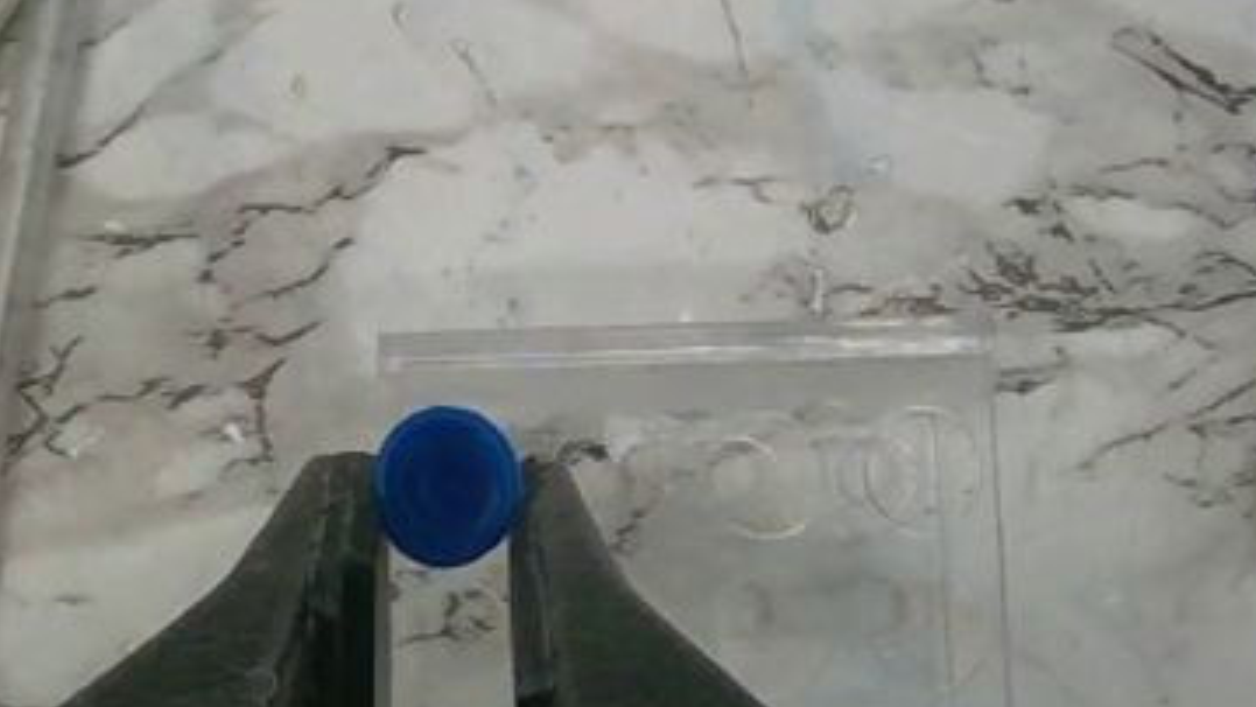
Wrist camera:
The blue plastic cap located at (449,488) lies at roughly 12.9 centimetres from the camera.
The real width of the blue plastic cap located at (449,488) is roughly 1.3 centimetres.
